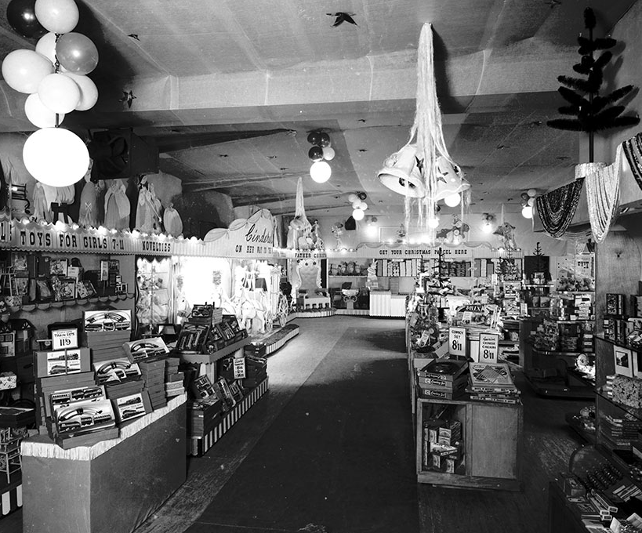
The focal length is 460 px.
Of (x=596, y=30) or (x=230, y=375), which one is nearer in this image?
(x=596, y=30)

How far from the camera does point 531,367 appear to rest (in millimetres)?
6847

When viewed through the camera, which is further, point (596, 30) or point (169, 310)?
point (169, 310)

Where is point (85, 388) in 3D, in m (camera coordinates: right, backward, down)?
(-1.53, -2.98, 0.79)

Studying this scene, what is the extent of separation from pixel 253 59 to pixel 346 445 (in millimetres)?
3625

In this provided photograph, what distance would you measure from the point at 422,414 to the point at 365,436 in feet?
3.97

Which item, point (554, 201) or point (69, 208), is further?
point (69, 208)

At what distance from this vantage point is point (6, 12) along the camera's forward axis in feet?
9.08

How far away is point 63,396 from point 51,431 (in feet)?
0.69

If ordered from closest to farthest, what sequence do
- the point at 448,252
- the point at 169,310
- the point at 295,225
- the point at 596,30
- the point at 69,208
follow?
the point at 596,30, the point at 69,208, the point at 169,310, the point at 295,225, the point at 448,252

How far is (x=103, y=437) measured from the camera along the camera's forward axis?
2.78m

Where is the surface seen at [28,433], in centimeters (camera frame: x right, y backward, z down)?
(-237, -372, 135)

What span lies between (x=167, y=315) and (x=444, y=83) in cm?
560

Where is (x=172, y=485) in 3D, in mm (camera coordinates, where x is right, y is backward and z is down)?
(-1141, -3514, 1679)

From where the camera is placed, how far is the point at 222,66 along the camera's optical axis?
374cm

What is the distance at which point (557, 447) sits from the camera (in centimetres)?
459

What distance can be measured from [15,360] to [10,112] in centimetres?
213

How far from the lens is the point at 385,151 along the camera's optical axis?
6939 mm

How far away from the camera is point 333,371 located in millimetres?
7743

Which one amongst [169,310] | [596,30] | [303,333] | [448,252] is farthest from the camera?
[448,252]

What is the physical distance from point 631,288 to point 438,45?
2390 millimetres

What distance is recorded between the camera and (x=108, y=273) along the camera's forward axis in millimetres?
5861

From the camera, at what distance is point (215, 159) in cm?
714
